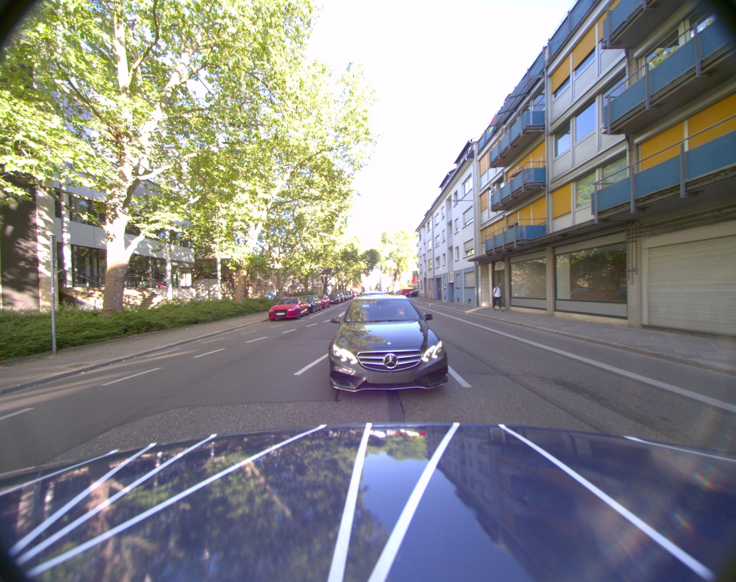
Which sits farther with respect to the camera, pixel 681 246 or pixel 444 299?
pixel 444 299

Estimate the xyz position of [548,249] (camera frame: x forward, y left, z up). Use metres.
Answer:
(12.71, -8.79, 2.18)

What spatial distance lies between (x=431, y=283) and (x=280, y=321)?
27.8m

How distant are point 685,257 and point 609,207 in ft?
7.64

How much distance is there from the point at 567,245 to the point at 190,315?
59.4ft

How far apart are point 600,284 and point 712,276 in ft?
36.4

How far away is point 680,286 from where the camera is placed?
7.36m

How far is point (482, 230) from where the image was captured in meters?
19.9

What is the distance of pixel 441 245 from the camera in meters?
32.0

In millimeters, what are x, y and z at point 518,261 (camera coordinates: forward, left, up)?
(15339, -8857, 1909)

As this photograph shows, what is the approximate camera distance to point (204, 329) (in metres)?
12.6

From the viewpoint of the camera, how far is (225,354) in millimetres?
7602

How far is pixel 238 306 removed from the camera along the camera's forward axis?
57.3 feet

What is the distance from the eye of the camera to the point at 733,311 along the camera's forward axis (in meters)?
6.28

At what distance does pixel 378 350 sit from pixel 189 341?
917 centimetres

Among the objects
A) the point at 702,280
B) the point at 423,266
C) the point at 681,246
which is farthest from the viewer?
the point at 423,266

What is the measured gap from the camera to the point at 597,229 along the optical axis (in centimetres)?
906

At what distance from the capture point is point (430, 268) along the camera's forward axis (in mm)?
38542

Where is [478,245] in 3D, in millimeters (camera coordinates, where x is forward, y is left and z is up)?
(20796, -8775, 3877)

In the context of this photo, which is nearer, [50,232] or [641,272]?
[641,272]

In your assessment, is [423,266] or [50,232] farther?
[423,266]

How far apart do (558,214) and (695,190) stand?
21.5 ft

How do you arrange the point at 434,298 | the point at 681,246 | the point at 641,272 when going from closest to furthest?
the point at 681,246
the point at 641,272
the point at 434,298
